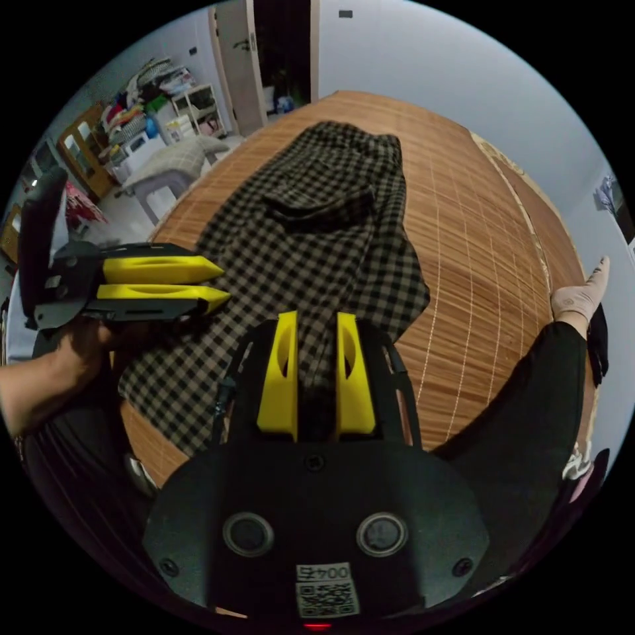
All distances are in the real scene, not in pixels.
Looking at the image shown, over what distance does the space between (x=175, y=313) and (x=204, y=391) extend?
0.094m

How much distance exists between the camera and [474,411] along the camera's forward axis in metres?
0.201

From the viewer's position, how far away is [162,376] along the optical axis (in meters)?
0.176

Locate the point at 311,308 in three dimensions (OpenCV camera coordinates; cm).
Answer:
(-0.7, -1.6, 21.4)

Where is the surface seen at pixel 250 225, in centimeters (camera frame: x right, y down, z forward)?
(-10.1, -14.4, 24.4)

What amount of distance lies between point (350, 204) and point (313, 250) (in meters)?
0.091

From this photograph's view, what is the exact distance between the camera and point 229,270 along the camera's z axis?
0.230 meters

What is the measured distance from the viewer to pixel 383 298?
21.4cm

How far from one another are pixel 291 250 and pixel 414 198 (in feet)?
0.942

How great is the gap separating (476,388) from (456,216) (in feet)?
1.120

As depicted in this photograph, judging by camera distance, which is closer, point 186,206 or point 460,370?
point 460,370

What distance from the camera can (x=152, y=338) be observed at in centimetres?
18.5

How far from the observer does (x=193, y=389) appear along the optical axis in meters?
0.180

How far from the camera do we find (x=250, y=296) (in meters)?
0.221

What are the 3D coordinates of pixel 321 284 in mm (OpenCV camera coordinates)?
(4, -46, 223)

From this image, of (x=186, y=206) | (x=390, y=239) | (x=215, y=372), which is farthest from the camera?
(x=186, y=206)

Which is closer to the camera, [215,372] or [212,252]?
[215,372]

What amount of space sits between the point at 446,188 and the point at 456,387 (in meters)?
0.453

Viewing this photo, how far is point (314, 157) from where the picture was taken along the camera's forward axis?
0.964ft

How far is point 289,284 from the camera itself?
226mm

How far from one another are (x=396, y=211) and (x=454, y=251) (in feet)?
0.442

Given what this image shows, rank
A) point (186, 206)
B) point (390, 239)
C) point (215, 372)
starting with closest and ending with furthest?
point (215, 372)
point (390, 239)
point (186, 206)

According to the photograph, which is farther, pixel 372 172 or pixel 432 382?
pixel 372 172
